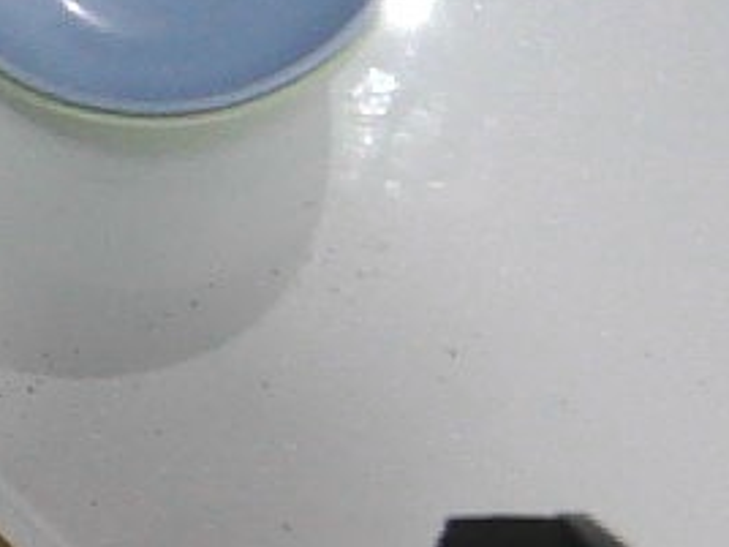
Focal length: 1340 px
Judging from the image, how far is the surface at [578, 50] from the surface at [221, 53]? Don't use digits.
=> eleven centimetres
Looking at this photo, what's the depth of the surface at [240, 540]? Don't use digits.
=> thirty-four centimetres
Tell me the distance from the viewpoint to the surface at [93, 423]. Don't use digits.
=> thirty-four centimetres
